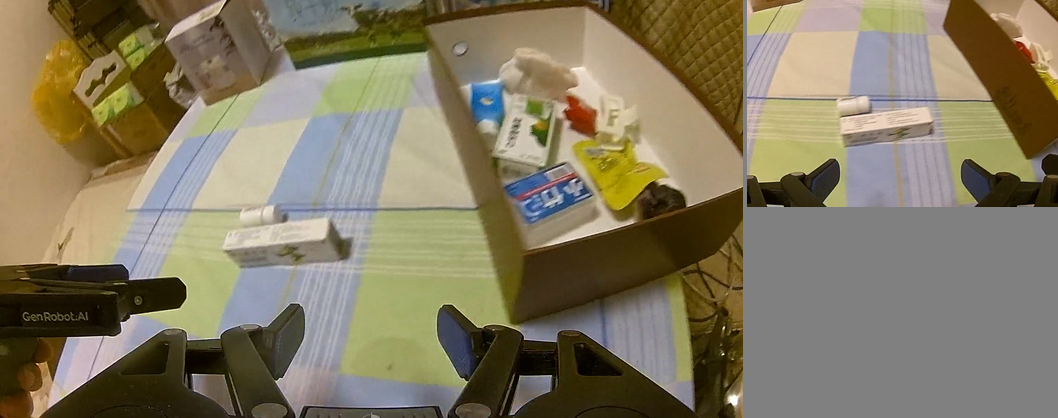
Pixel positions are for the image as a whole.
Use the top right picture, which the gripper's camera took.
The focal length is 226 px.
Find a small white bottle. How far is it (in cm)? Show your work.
Location: (853, 105)
Endpoints: (837, 108), (870, 103)
Span in the image = √((870 − 837)² + (108 − 103)²) = 33 px
Physical span ≈ 4.9 cm
Depth = focal length × physical span / span in the image = 226 × 4.9 / 33 = 33.6 cm
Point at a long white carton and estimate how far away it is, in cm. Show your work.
Location: (887, 125)
Endpoints: (840, 132), (933, 120)
Span in the image = √((933 − 840)² + (132 − 120)²) = 94 px
Physical span ≈ 12.4 cm
Depth = focal length × physical span / span in the image = 226 × 12.4 / 94 = 29.8 cm
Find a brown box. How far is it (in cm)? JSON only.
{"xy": [1004, 79], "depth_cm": 33.9}
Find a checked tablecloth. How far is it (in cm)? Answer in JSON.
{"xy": [815, 67], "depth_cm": 37.6}
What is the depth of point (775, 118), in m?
0.31
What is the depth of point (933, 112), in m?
0.35
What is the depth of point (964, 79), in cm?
40.4
